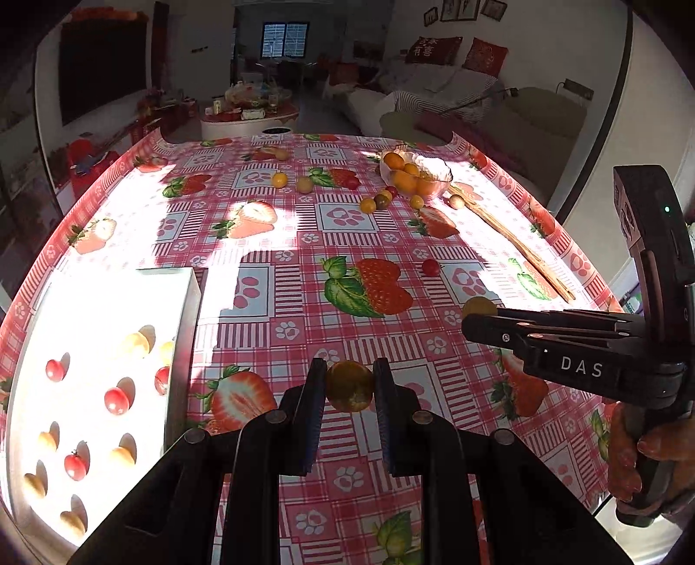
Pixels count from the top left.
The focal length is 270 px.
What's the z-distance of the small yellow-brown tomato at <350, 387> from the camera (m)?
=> 0.110
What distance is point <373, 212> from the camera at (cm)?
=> 35.5
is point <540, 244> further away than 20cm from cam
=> Yes.
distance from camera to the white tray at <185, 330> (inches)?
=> 7.0
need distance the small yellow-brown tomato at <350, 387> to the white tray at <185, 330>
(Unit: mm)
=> 145
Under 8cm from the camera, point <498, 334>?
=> No.
